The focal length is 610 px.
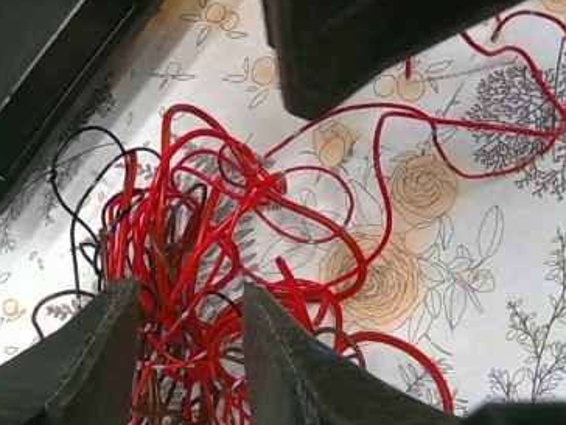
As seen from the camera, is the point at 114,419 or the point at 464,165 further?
the point at 464,165

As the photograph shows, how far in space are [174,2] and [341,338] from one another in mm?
166

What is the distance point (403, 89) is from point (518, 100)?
0.043 meters

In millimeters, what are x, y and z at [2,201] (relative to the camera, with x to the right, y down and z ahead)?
(-116, -5, 240)

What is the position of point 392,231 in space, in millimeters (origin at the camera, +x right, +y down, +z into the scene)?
(43, 7, 250)

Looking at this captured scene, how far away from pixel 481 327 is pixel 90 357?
0.183 metres

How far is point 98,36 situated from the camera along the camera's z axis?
239 mm

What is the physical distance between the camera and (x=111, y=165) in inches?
10.55

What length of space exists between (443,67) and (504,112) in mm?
29

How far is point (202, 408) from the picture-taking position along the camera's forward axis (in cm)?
23.8

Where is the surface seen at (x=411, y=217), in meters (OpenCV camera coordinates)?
(0.050, 0.002, 0.250)

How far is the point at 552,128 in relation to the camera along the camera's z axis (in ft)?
0.817

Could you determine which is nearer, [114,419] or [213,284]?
[114,419]

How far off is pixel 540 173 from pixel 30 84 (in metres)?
0.201

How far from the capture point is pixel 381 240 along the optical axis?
0.819ft

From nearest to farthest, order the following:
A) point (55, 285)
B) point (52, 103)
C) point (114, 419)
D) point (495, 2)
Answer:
point (114, 419) → point (495, 2) → point (52, 103) → point (55, 285)

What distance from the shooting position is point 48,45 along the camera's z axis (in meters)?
0.232

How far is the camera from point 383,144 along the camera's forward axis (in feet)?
0.839

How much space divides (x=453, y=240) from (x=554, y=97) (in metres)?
0.067

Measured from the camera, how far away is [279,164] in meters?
0.260

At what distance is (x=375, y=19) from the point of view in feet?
0.495

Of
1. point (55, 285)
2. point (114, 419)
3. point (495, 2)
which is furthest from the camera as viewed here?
point (55, 285)
